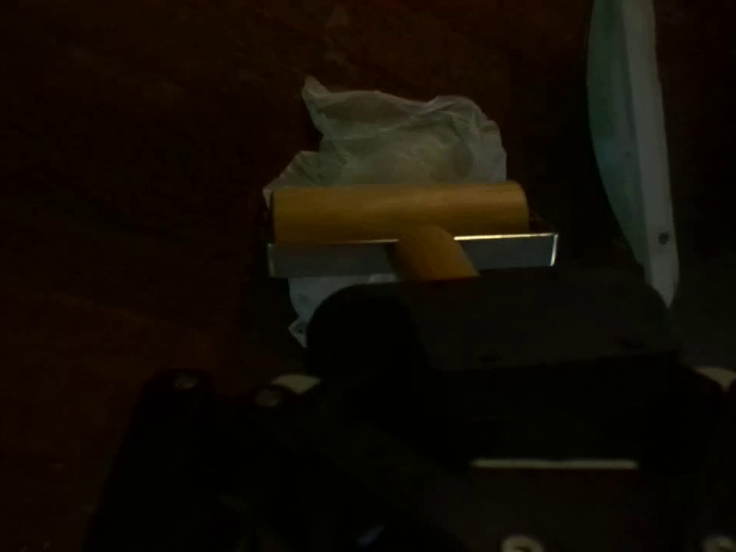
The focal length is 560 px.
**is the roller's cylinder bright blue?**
no, it's a yellowish tan

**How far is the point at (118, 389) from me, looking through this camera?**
about 28.3 cm

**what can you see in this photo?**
a roller, a crumpled pale sheet, a long pale curved object and a black gripper

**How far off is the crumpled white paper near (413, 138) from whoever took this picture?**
about 27.0 cm

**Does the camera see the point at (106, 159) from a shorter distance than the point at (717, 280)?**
yep

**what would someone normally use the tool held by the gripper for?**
it's a roller, normally used for rolling things flat, like dough.

